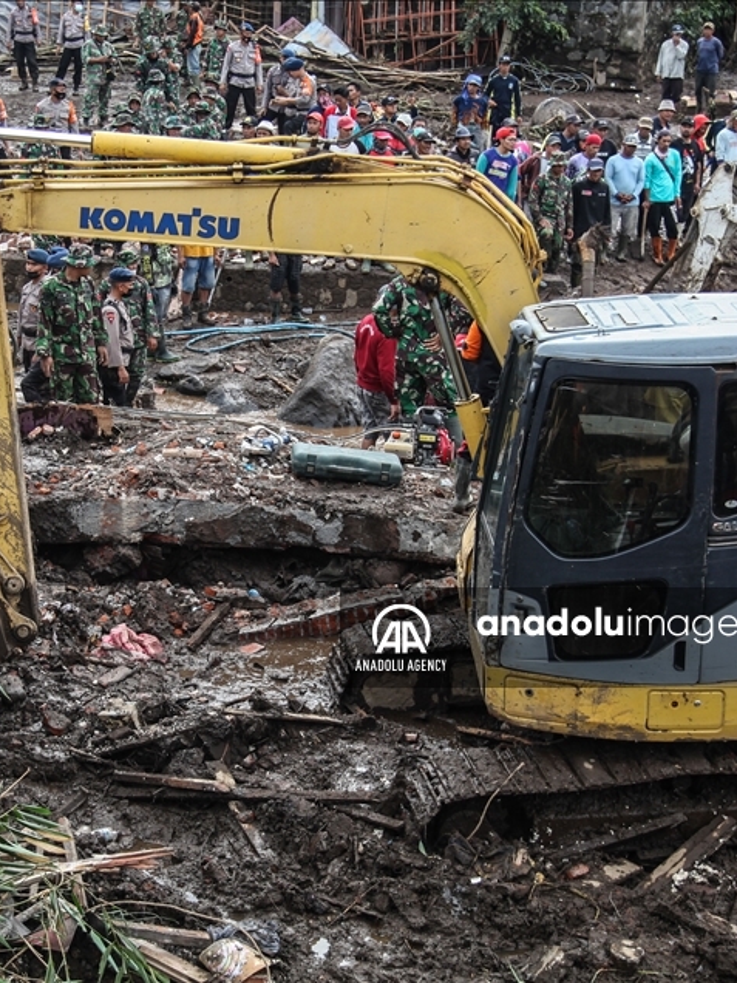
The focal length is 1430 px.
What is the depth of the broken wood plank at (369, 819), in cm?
721.5
